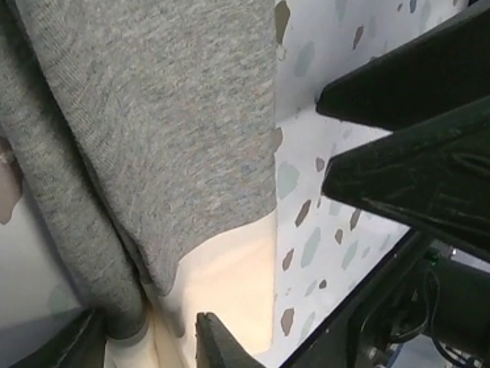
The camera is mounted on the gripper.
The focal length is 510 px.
The grey cloth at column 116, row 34 is located 3.1 inches from the end effector's fingertips.
